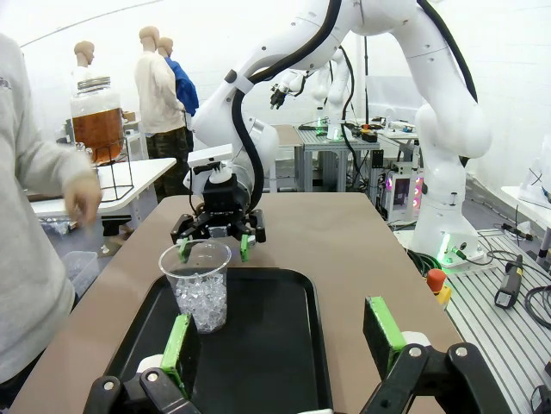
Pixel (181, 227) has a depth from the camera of 0.484 metres.
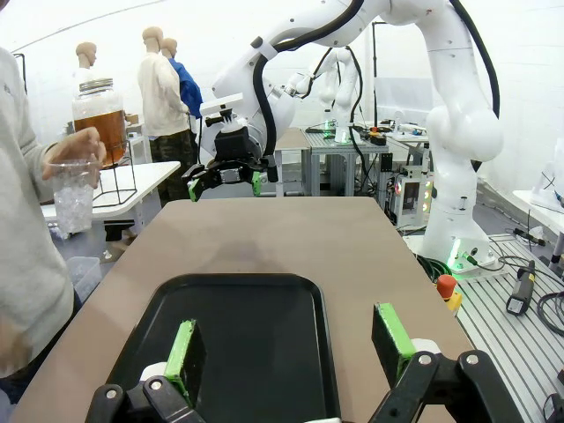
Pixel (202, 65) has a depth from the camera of 3.306 metres.
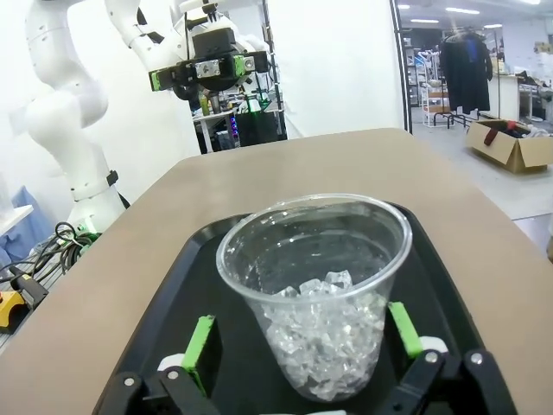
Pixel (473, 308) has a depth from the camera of 0.207 metres.
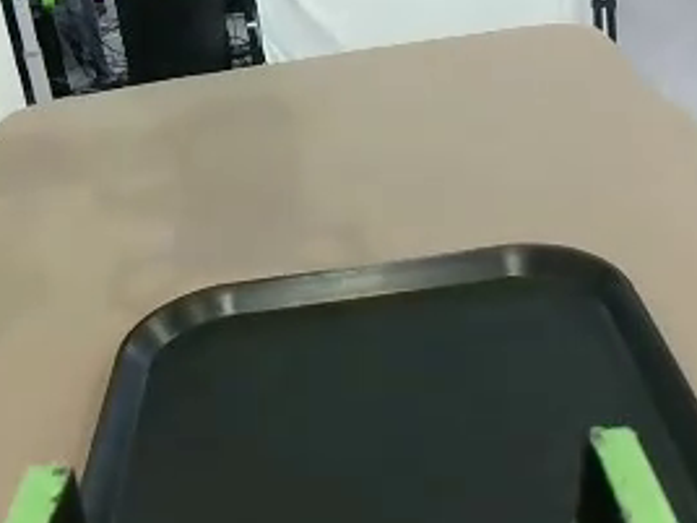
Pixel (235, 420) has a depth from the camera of 0.430 metres.
